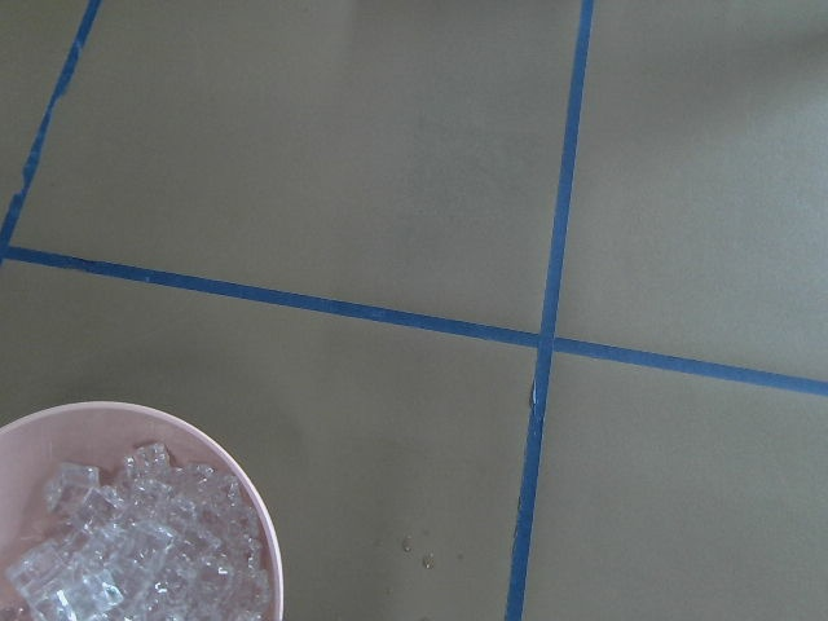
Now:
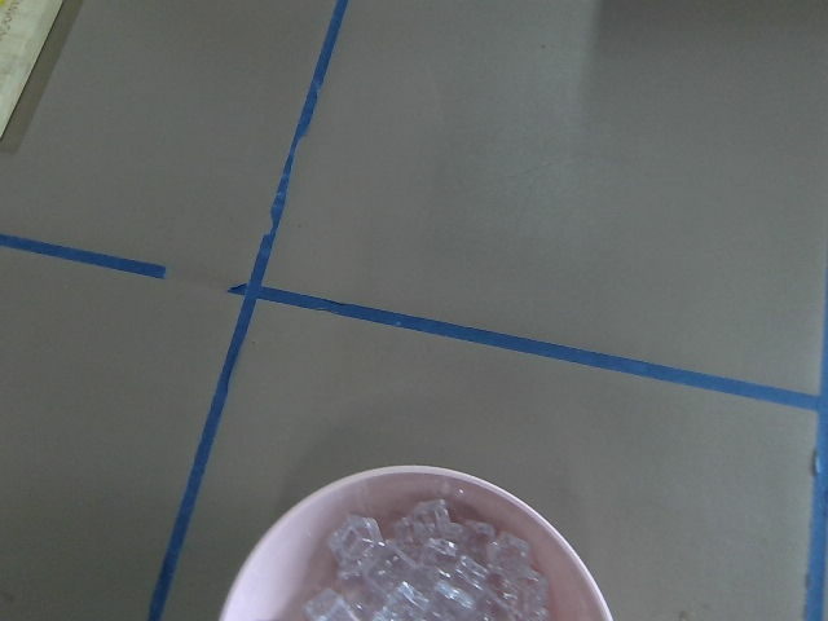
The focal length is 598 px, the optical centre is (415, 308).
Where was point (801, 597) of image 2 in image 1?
[514, 519]
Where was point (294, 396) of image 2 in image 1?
[36, 353]
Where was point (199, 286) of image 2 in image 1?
out of view
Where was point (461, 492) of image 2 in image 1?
[161, 430]
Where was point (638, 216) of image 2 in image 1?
[385, 172]
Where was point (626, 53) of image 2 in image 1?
[384, 18]
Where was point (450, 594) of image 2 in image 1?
[161, 533]
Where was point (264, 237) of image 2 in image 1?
[15, 196]
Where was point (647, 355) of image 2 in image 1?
[386, 301]
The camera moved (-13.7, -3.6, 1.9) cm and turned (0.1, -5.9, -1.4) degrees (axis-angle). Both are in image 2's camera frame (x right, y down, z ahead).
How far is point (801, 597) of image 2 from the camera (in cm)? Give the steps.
Same point in image 1: (514, 519)
Lens distortion: small
With the camera's turn undone = (514, 519) rotated by (-0.1, 5.9, 1.4) degrees = (573, 528)
Disparity in x = 573 - 801 = -228 px
Pixels from centre = 573 - 415 = 158 px
Depth = (focal length · move right - pixels from centre · move ahead) / disparity = (598 · (-13.7) - 158 · 1.9) / (-228) = (-8192.6 - 300.2) / (-228) = -8492.8 / (-228) = 37.2 cm
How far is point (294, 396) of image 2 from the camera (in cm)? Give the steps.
Same point in image 1: (36, 353)
Lens distortion: small
With the camera's turn undone = (36, 353) rotated by (-0.1, 5.9, 1.4) degrees = (116, 343)
Disparity in x = 116 - 294 = -178 px
Pixels from centre = 116 - 415 = -299 px
Depth = (focal length · move right - pixels from centre · move ahead) / disparity = (598 · (-13.7) - (-299) · 1.9) / (-178) = (-8192.6 - (-568.1)) / (-178) = -7624.5 / (-178) = 42.8 cm
